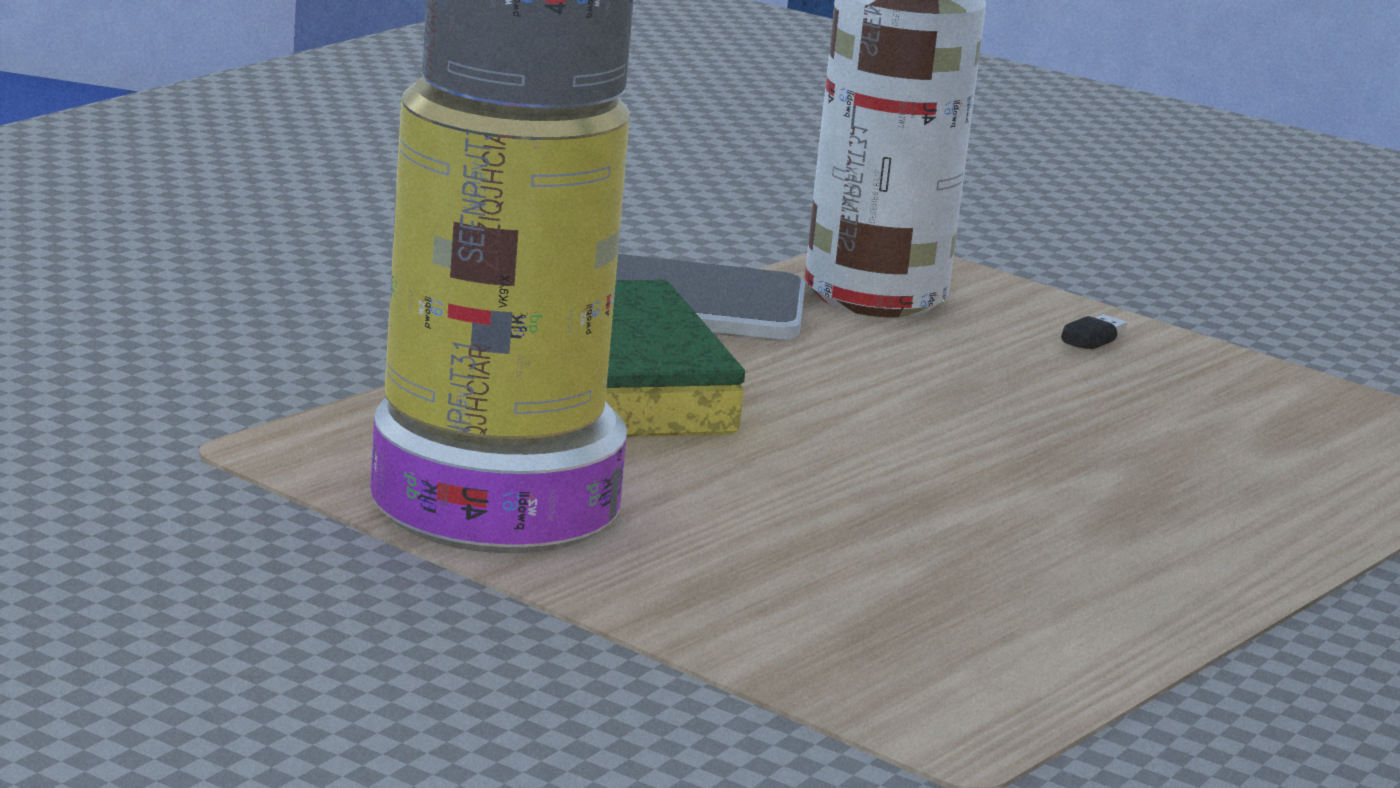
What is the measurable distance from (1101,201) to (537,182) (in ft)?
1.827

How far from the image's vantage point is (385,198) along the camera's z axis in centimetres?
132.3

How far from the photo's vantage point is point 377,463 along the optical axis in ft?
3.212

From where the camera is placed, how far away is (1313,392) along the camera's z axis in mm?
1188

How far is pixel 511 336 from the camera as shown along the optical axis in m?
0.943

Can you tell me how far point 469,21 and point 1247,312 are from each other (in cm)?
48.7

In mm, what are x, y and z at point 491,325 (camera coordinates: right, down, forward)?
(-67, -22, 941)

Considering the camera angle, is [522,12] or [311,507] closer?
[522,12]

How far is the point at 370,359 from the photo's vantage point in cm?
112.9

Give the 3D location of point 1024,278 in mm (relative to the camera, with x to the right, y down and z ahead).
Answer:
(143, -51, 1293)

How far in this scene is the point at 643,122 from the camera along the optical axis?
58.35 inches

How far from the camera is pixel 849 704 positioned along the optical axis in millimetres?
885

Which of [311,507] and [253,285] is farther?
[253,285]

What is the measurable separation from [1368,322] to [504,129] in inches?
20.13

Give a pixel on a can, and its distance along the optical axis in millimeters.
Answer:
(498,485), 953 millimeters

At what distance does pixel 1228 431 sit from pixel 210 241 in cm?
43.2

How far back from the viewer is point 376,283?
121.3 centimetres

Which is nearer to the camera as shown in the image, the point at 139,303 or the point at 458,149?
the point at 458,149
